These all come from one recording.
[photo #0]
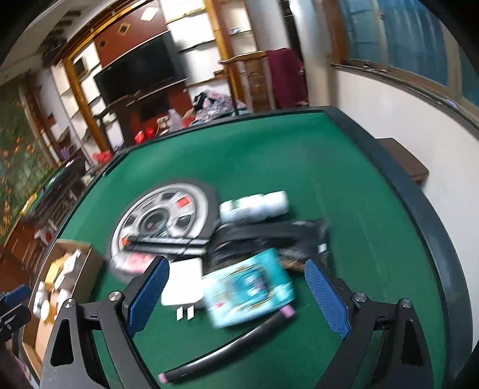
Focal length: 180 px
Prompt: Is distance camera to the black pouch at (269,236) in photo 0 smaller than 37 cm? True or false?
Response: true

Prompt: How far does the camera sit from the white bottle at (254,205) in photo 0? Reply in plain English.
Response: It's 21.8 cm away.

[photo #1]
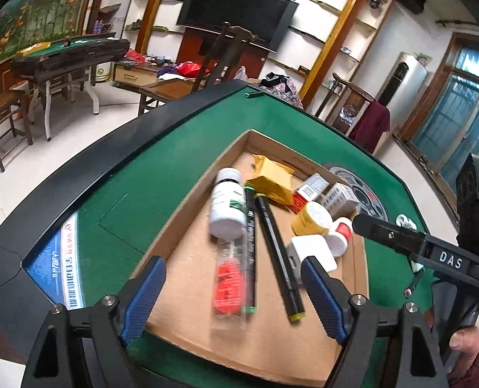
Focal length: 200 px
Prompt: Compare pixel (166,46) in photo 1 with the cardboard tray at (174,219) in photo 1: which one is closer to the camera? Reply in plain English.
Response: The closer one is the cardboard tray at (174,219) in photo 1.

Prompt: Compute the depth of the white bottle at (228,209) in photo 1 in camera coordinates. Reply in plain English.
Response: Looks like 17.8 cm.

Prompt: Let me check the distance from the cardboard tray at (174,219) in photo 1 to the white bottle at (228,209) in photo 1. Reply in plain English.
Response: It's about 4.8 cm.

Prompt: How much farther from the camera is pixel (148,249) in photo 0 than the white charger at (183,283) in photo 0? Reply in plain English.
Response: Depth difference is 5.4 cm.

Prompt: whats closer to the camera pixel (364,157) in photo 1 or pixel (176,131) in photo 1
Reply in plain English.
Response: That's pixel (176,131) in photo 1.

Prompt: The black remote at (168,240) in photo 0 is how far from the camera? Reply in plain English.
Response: Somewhere near 22.8 cm.

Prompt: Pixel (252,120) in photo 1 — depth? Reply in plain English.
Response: Its depth is about 44.6 cm.

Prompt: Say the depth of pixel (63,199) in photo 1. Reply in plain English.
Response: Looks like 14.7 cm.

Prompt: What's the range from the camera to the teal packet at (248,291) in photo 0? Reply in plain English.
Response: 15.1 cm, roughly.

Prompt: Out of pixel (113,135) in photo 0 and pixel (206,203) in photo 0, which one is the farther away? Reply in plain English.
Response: Pixel (113,135) in photo 0 lies farther out.

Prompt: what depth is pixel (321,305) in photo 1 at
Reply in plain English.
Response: About 7.8 cm from the camera.

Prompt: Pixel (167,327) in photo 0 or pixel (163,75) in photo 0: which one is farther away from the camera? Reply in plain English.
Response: Pixel (163,75) in photo 0 is further.

